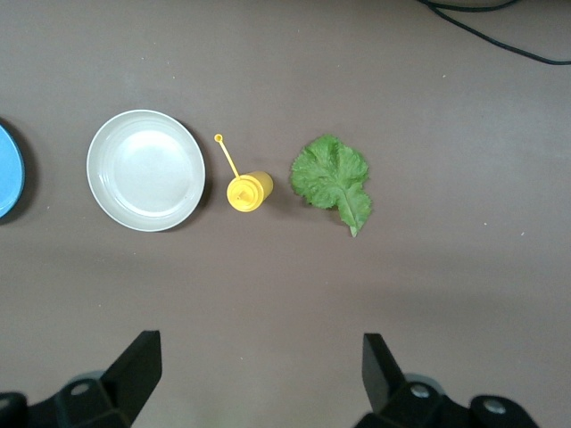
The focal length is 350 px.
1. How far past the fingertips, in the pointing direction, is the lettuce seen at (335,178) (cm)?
40.6 cm
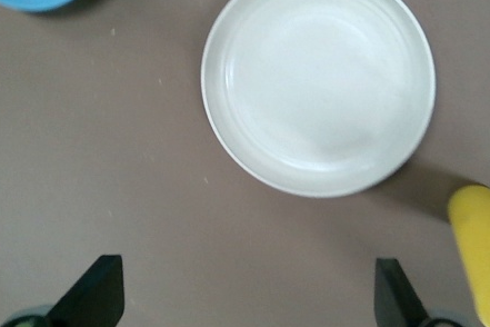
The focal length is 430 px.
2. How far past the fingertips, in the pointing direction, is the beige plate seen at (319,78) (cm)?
22.5 cm
